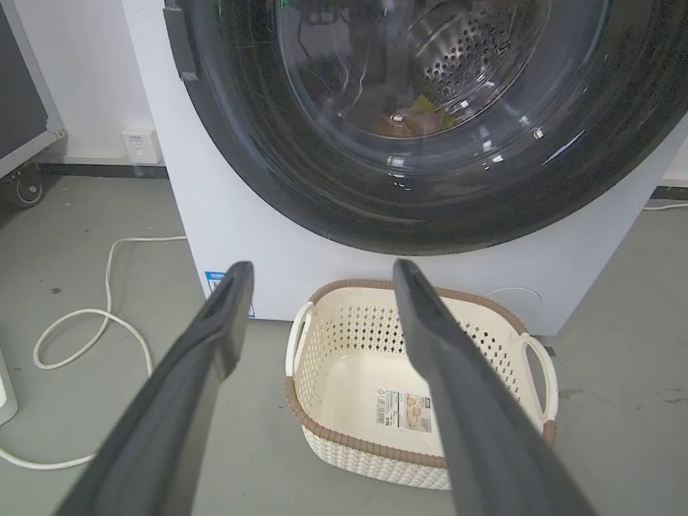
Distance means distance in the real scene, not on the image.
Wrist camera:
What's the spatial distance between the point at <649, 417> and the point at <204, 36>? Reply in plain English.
79.3cm or so.
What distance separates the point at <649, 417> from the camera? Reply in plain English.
Roughly 54.5cm from the viewpoint.
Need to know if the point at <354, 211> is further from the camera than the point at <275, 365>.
no
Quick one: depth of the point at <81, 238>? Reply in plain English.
84.5cm or so.
